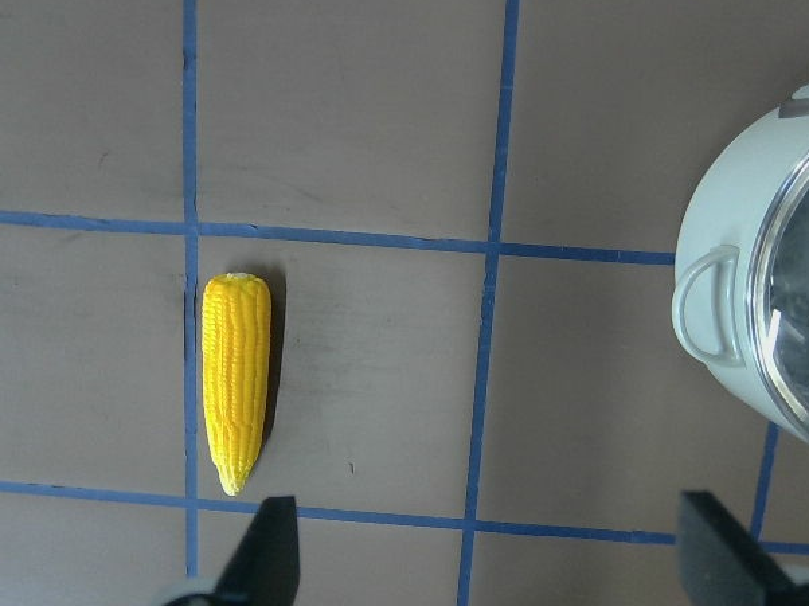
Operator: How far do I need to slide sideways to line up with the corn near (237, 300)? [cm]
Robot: left 15.7cm
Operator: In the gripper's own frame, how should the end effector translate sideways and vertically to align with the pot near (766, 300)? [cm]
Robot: right 17.5cm, up 2.9cm
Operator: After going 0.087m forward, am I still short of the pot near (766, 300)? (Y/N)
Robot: Y
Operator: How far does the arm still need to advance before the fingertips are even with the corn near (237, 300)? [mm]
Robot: 299mm
